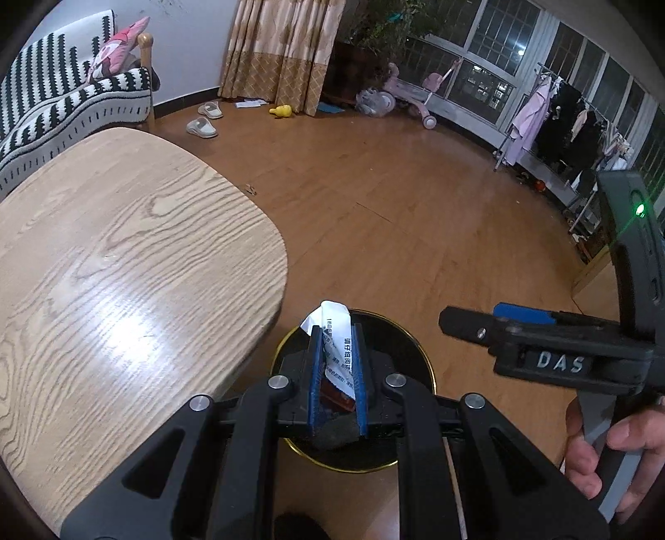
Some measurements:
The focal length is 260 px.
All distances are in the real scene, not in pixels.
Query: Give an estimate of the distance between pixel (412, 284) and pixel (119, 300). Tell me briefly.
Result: I get 80.3 cm.
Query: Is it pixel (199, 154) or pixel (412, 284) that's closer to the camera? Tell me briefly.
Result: The nearer one is pixel (412, 284).
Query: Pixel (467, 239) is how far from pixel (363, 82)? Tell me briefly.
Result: About 174.9 cm.
